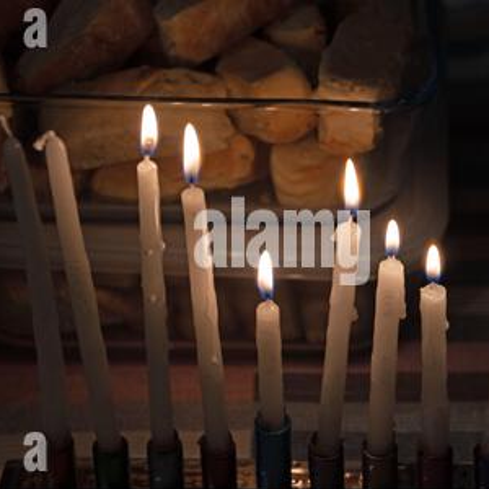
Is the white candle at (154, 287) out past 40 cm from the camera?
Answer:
Yes.
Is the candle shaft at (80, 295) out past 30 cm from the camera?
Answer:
Yes.
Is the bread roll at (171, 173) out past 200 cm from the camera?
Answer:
No.
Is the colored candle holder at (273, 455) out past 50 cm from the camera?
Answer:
Yes.
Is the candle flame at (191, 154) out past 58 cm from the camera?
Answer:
Yes.
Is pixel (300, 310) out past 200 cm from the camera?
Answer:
No.
